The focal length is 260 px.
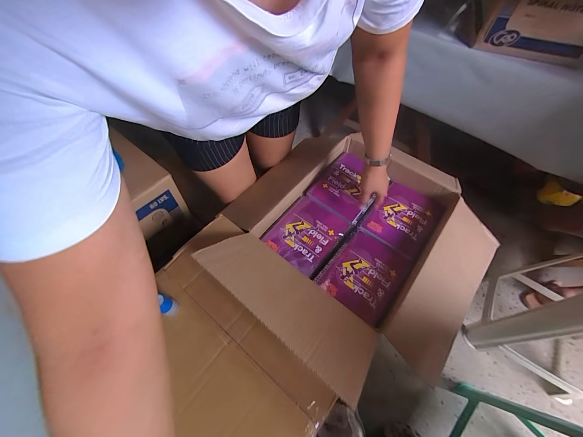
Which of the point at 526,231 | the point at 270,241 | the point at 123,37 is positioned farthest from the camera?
the point at 526,231

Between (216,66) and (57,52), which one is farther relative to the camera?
(216,66)

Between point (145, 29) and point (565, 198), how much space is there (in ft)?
6.125

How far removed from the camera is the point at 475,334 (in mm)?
1087

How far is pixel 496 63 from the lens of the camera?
3.224ft

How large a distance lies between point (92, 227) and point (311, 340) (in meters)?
0.326

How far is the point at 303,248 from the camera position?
62.9 cm

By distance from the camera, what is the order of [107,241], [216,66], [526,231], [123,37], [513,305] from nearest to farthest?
1. [123,37]
2. [107,241]
3. [216,66]
4. [513,305]
5. [526,231]

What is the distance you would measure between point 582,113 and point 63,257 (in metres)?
1.406

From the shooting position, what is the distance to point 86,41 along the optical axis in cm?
13.9

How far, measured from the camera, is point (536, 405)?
1.059m

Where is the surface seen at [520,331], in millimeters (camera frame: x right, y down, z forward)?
(839, 412, 940)

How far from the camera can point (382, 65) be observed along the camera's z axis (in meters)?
0.418

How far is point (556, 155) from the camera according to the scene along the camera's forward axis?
0.940 m

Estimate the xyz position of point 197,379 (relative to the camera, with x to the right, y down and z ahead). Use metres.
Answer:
(-0.155, 0.264, 0.423)

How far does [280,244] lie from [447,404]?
1.019 metres

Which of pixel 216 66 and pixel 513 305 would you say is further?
pixel 513 305

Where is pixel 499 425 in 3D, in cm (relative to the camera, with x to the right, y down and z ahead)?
(83.6, 83.2, 103.5)

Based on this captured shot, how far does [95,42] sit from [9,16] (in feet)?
0.112

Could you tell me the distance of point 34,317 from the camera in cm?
19.1

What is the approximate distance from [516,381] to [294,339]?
1301mm

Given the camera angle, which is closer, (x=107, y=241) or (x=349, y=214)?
(x=107, y=241)

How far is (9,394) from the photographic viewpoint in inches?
15.97
